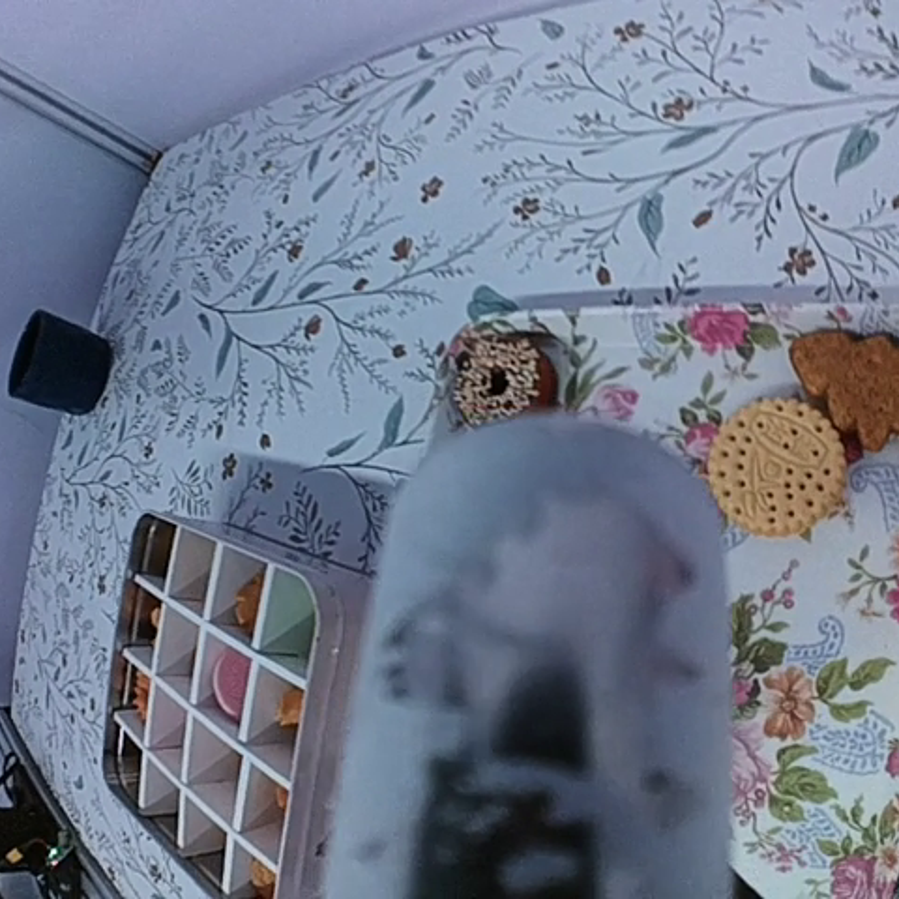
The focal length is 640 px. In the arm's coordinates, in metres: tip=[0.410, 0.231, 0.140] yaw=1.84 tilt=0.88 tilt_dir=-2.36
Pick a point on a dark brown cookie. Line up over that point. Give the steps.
Dark brown cookie: pixel (873, 388)
Spot straight below the gripper: (727, 689)
Gap right in the picture ≈ 0.062 m
Gap up in the picture ≈ 0.094 m
Picture right, in the arm's axes = (cos(yaw), sin(yaw)) = (cos(1.84), sin(1.84)) = (-0.266, 0.964)
Picture up, in the arm's axes = (-sin(yaw), cos(yaw)) = (-0.964, -0.266)
Move = gap right × picture right + gap up × picture up = 0.062 × (-0.266, 0.964) + 0.094 × (-0.964, -0.266) = (-0.107, 0.035) m
Target = tip + move = (0.410, 0.231) + (-0.107, 0.035) = (0.303, 0.266) m
Length of the move = √((-0.107)² + 0.035²) = 0.113 m
Already lined up (within 0.02 m)? 0.113 ≥ 0.02, so no
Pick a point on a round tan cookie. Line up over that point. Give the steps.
Round tan cookie: pixel (778, 467)
Spot straight below the gripper: (727, 689)
Gap right in the picture ≈ 0.026 m
Gap up in the picture ≈ 0.073 m
Picture right, in the arm's axes = (cos(yaw), sin(yaw)) = (cos(1.84), sin(1.84)) = (-0.266, 0.964)
Picture up, in the arm's axes = (-sin(yaw), cos(yaw)) = (-0.964, -0.266)
Move = gap right × picture right + gap up × picture up = 0.026 × (-0.266, 0.964) + 0.073 × (-0.964, -0.266) = (-0.077, 0.006) m
Target = tip + move = (0.410, 0.231) + (-0.077, 0.006) = (0.333, 0.237) m
Length of the move = √((-0.077)² + 0.006²) = 0.077 m
Already lined up (within 0.02 m)? 0.077 ≥ 0.02, so no
